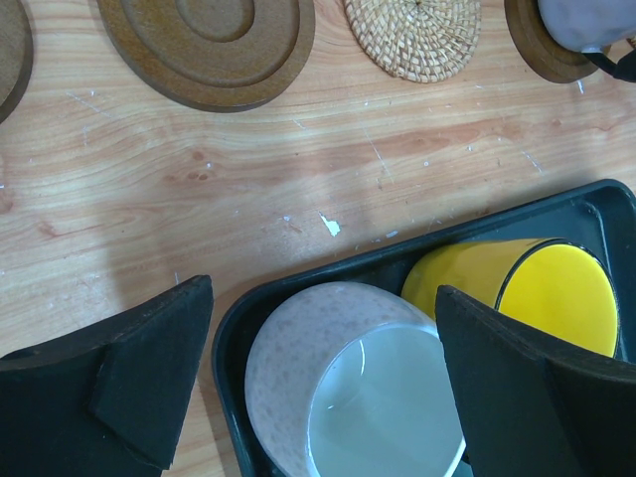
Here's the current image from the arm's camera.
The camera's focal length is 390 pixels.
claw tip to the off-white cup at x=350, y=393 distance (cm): 10.1
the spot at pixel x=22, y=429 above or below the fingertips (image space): below
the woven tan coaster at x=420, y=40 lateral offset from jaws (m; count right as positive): 0.060
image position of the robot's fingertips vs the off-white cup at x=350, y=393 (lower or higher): higher
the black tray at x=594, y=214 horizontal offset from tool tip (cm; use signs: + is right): 22.4
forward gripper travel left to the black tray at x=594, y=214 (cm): 14.7
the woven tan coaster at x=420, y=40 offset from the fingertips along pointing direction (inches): 7.2
